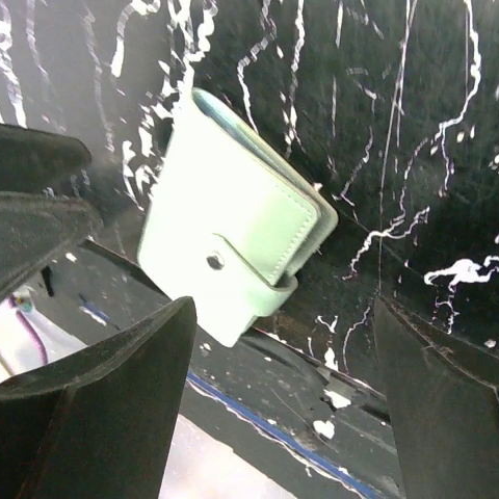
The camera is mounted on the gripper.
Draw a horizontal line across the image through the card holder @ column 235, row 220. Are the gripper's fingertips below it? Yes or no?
yes
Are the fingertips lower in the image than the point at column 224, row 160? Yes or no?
yes
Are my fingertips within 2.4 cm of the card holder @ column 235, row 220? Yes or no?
no
